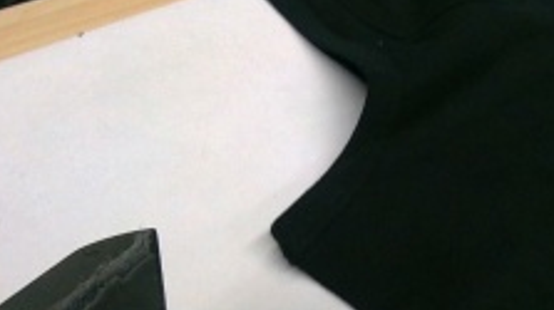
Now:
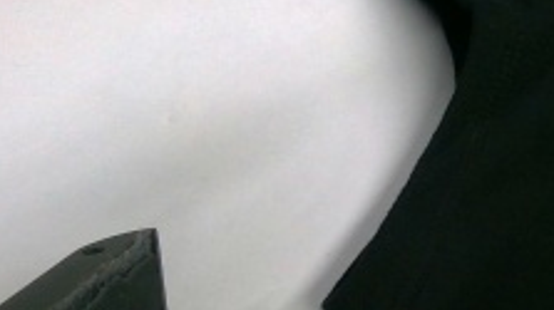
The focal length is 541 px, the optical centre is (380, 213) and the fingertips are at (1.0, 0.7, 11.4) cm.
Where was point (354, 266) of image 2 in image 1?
[290, 209]
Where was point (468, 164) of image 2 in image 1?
[367, 160]
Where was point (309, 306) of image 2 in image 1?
[256, 225]
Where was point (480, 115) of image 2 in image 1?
[378, 133]
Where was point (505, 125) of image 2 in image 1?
[397, 140]
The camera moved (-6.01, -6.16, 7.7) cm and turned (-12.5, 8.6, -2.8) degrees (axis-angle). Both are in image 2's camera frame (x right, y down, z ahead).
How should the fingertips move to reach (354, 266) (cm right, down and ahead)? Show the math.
Same point in image 1: (290, 209)
Lens distortion: small
With the camera's turn undone = (290, 209) rotated by (12.5, -8.6, 2.8) degrees = (203, 79)
Parallax in y = 79 - 266 = -187 px
Pixels from centre = 79 - 213 = -134 px
Depth = (focal length * move down - pixels from centre * move ahead) / parallax = (541 * (-6.16) - (-134) * 7.7) / (-187) = (-3332.56 - (-1031.8)) / (-187) = -2300.76 / (-187) = 12.3 cm
Right of the camera = (x - centre x) * depth / focal length = (354 - 380) * 12.3 / 541 = -0.6 cm
Down from the camera = (y - centre y) * depth / focal length = (266 - 213) * 12.3 / 541 = 1.2 cm
From the fingertips = (right, down, depth) - fingertips = (-0.6, 1.2, 12.3) - (1.0, 0.7, 11.4) = (-1.6, 0.5, 0.9) cm
Between the fingers? maybe
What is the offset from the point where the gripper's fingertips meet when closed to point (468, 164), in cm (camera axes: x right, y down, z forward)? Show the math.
Same point in image 1: (367, 160)
Lens distortion: small
With the camera's turn undone = (367, 160) rotated by (12.5, -8.6, 2.8) degrees = (288, 32)
Parallax in x = 288 - 468 = -180 px
Pixels from centre = 288 - 380 = -92 px
Depth = (focal length * move right - pixels from centre * move ahead) / parallax = (541 * (-6.01) - (-92) * 7.7) / (-180) = (-3251.41 - (-708.4)) / (-180) = -2543.01 / (-180) = 14.1 cm
Right of the camera = (x - centre x) * depth / focal length = (468 - 380) * 14.1 / 541 = 2.3 cm
Down from the camera = (y - centre y) * depth / focal length = (164 - 213) * 14.1 / 541 = -1.3 cm
From the fingertips = (right, down, depth) - fingertips = (2.3, -1.3, 14.1) - (1.0, 0.7, 11.4) = (1.3, -2.0, 2.7) cm
Between the fingers? no
